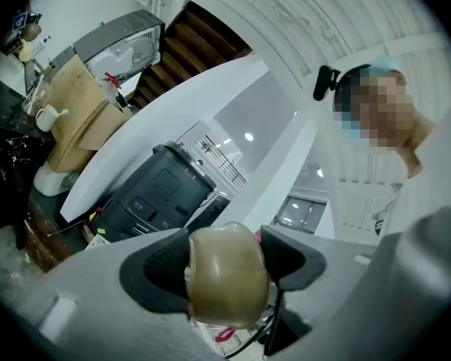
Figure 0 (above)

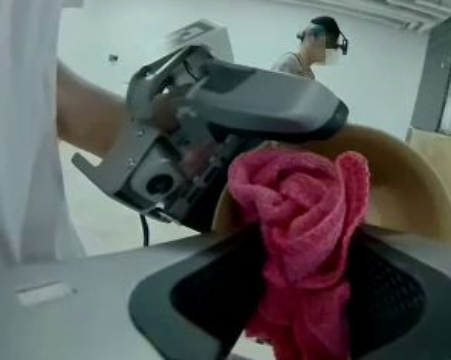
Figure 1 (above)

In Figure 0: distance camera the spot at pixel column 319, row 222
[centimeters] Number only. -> 443.3
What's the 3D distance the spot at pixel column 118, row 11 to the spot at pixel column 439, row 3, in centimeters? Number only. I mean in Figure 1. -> 540.1
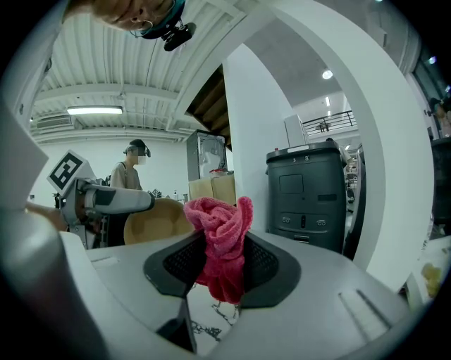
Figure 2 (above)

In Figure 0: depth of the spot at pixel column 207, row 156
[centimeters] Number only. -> 543.4
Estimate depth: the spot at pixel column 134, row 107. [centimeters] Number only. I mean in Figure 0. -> 96.6
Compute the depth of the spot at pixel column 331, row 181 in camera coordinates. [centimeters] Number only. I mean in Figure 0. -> 158.1
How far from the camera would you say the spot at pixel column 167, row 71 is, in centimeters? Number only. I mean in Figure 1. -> 15.3
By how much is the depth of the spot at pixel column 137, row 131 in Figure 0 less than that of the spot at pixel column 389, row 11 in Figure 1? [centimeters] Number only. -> 131.9
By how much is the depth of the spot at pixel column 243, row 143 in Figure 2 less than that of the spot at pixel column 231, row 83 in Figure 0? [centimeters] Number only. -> 20.6
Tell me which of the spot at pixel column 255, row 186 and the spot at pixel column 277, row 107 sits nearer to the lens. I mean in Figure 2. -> spot at pixel column 255, row 186
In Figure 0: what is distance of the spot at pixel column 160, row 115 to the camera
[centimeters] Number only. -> 59.8
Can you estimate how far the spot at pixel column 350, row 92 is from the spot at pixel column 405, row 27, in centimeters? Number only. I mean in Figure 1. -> 129.8
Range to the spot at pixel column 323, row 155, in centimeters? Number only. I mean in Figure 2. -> 49.1
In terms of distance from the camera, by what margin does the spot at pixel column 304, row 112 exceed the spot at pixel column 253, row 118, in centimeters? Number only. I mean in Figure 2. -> 278.6
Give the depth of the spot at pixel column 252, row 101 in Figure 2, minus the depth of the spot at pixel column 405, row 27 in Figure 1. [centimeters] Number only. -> -100.7
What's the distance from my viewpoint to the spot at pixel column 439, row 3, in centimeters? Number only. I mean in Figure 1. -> 131.0
